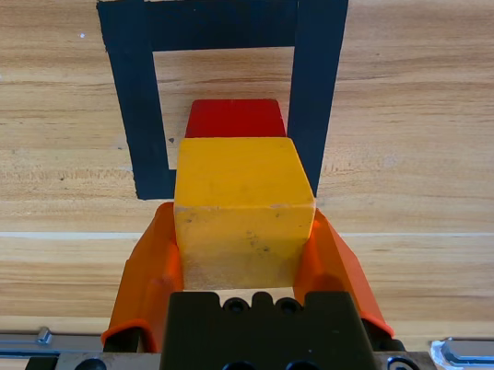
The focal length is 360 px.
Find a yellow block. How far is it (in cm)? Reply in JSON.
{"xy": [244, 202], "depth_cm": 10.6}
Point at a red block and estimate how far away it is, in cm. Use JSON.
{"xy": [214, 117], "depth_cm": 15.4}
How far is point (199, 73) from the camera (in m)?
0.164
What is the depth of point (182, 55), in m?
0.159
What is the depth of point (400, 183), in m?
0.196
